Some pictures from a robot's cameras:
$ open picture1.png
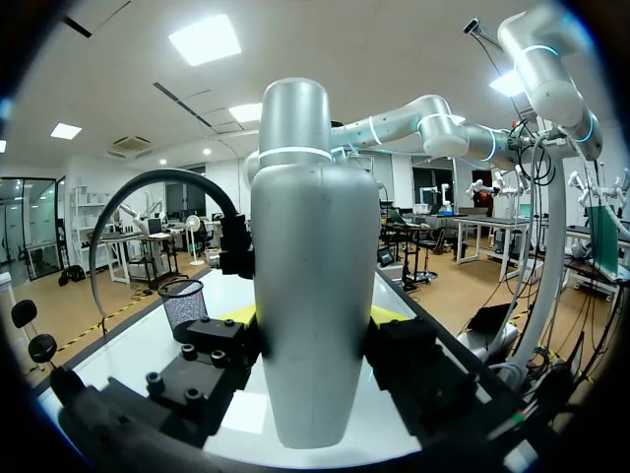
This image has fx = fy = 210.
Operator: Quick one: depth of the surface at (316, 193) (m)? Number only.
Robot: 0.07
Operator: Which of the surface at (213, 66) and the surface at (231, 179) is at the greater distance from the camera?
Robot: surface at (231, 179)
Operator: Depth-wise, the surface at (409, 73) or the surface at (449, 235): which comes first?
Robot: surface at (409, 73)
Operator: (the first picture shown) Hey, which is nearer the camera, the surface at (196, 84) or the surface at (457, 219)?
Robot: surface at (196, 84)
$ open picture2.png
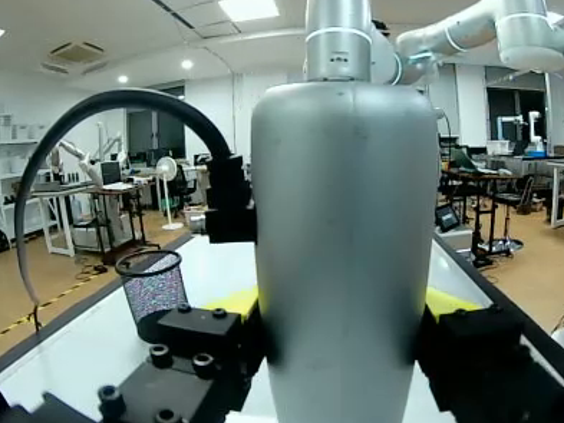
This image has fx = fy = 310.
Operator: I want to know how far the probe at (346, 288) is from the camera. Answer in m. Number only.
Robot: 0.07
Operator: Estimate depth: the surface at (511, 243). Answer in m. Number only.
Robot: 2.17
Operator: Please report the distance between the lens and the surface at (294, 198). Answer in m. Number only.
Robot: 0.07
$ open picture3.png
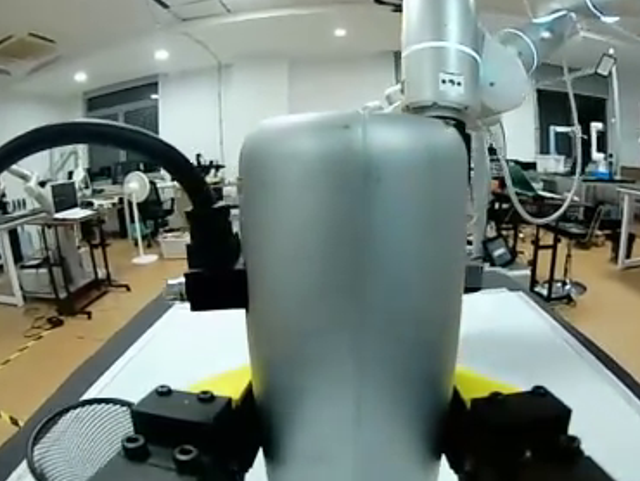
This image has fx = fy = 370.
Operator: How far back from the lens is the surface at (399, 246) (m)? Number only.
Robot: 0.07
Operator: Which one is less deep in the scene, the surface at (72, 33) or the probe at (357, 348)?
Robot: probe at (357, 348)
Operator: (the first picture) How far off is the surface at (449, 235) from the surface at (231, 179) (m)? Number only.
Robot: 5.52
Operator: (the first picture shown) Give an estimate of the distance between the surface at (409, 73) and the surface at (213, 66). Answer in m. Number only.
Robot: 2.37
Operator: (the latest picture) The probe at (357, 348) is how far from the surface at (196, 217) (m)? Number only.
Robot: 0.05
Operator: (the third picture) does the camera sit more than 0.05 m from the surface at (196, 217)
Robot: yes
